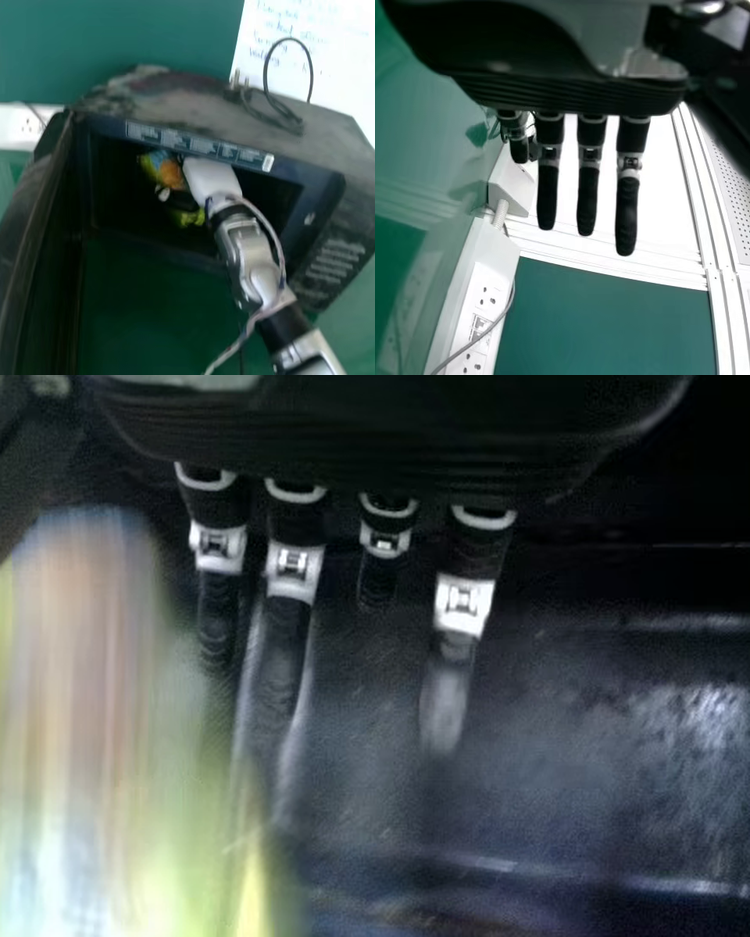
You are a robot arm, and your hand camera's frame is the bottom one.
depth of the spot at (738, 715): 250 mm
dist the spot at (738, 715) to the spot at (572, 631): 88 mm
distance the spot at (677, 632) to the spot at (682, 664): 15 mm
